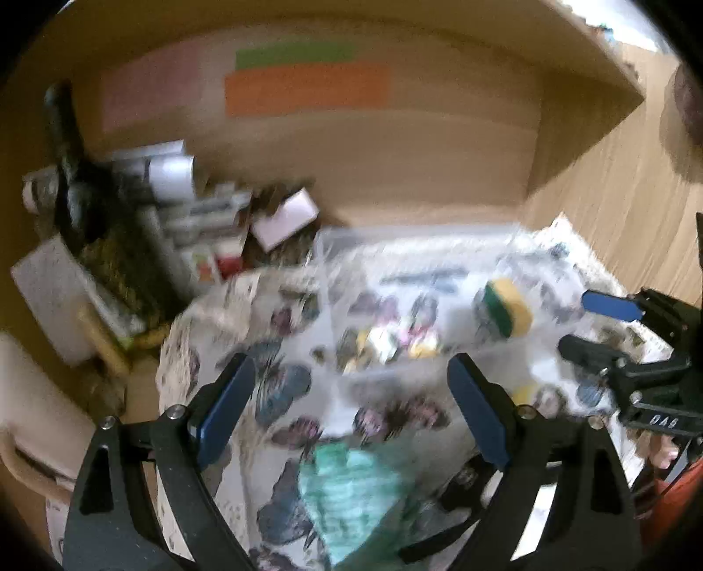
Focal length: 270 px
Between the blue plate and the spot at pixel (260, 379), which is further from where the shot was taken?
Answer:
Not visible.
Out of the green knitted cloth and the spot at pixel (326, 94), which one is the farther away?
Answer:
spot at pixel (326, 94)
